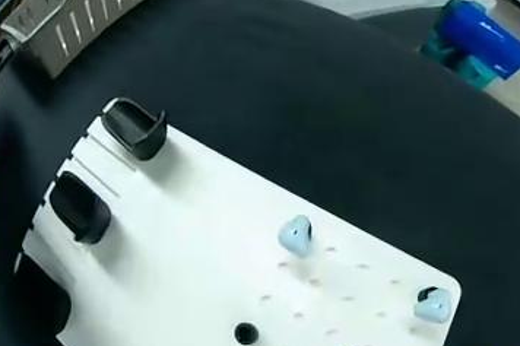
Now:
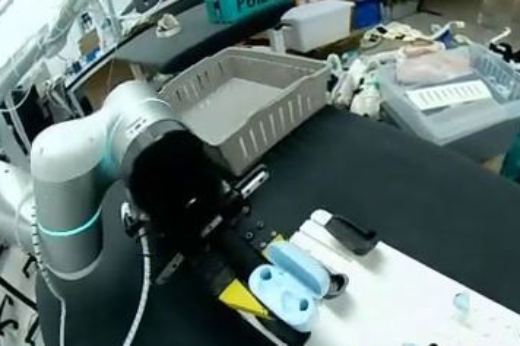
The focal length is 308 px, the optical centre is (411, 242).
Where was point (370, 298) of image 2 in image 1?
[154, 237]
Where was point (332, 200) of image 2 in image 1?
[143, 84]
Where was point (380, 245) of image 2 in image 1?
[180, 140]
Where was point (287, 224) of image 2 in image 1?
[81, 129]
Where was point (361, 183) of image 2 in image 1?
[186, 55]
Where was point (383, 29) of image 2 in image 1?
out of view
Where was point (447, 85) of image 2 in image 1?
out of view
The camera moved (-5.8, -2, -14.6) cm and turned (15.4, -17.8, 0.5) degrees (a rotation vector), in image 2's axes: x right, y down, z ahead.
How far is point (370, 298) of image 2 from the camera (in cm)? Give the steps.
In image 1: (154, 237)
Lens distortion: too large to triangulate
Estimated depth ≈ 31.2 cm
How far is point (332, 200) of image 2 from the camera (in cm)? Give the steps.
In image 1: (143, 84)
Lens distortion: too large to triangulate
Estimated depth ≈ 38.5 cm
